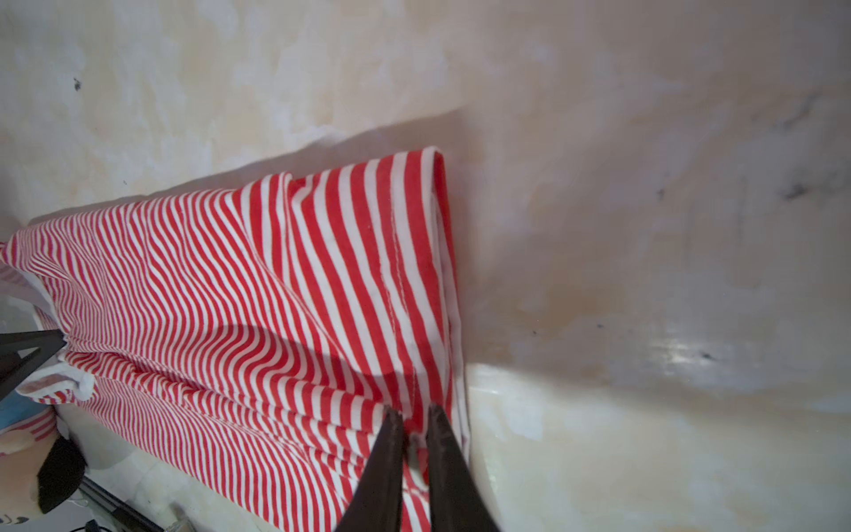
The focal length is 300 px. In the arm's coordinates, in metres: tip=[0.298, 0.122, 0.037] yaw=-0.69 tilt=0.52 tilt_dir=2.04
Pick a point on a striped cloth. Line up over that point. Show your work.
Striped cloth: pixel (258, 309)
Going straight down, the gripper lands at: (428, 397)
Error right in the image ≈ -0.088 m
Error up in the image ≈ 0.013 m
Image right, in the arm's axes = (cos(yaw), sin(yaw)) = (cos(-0.69), sin(-0.69)) = (0.771, -0.637)
Image up, in the arm's axes = (-sin(yaw), cos(yaw)) = (0.637, 0.771)
Move = error right * image right + error up * image up = -0.088 * (0.771, -0.637) + 0.013 * (0.637, 0.771) = (-0.060, 0.066) m
Target = tip + move = (0.298, 0.122) + (-0.060, 0.066) = (0.238, 0.188) m
Length of the move = sqrt((-0.060)^2 + 0.066^2) = 0.089 m
Already lined up (within 0.02 m)? 0.089 >= 0.02, so no
